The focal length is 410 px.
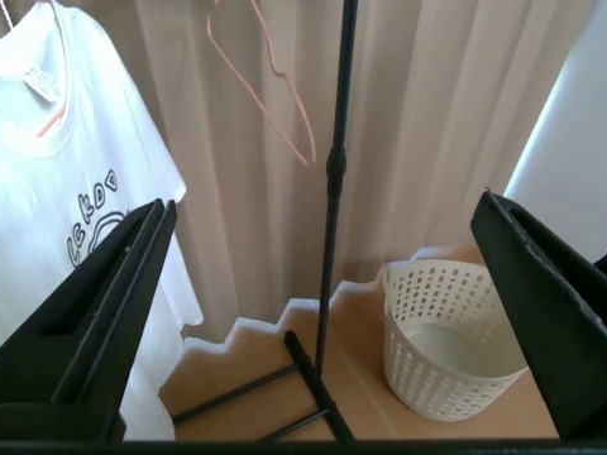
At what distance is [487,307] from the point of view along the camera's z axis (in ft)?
4.217

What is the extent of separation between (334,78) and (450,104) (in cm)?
42.4

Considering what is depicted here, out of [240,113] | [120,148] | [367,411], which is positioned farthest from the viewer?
[367,411]

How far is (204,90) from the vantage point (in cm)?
81.4

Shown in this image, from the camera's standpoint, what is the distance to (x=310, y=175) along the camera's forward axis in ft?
3.713

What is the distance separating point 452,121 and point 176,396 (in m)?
1.176

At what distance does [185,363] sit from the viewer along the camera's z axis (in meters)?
1.340

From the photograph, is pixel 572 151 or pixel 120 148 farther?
pixel 572 151

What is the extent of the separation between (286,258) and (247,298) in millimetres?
194

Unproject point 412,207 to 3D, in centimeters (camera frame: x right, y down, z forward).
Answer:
(37.2, -6.8, 141.9)

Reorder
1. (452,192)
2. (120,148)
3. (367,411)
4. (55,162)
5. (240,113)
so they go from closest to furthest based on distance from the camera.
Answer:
(55,162)
(120,148)
(240,113)
(367,411)
(452,192)

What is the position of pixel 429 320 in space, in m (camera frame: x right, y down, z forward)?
(0.427, 0.315, 1.414)

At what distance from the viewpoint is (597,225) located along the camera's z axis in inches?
53.64

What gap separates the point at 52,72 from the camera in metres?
0.480

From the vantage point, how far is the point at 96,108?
22.82 inches

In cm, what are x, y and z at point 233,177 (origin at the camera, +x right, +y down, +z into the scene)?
(-17.0, -12.2, 100.0)

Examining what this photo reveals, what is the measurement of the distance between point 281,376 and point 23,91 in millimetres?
1098

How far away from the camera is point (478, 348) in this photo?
4.428 ft

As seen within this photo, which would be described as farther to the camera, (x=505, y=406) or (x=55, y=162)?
(x=505, y=406)

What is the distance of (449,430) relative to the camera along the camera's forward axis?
1.194 m

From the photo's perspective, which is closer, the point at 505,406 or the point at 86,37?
the point at 86,37

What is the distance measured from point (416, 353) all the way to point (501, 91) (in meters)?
0.824

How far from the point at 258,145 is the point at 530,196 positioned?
114.3cm
